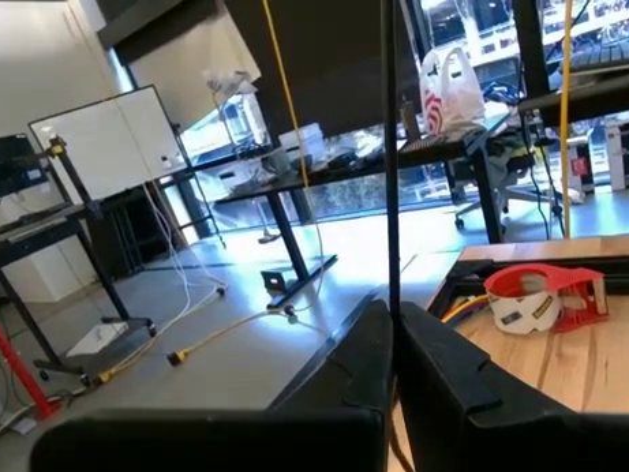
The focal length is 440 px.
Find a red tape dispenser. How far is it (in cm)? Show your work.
Position in the image: (547, 298)
Endpoints: (491, 300), (605, 295)
Size in the image = √((605 - 491)² + (300 - 295)²) = 114 px
Real size ≈ 11.0 cm
Depth = focal length · real size / size in the image = 440 · 11.0 / 114 = 42.5 cm
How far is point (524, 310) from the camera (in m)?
0.458
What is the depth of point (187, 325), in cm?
261.0
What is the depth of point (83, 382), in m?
2.338
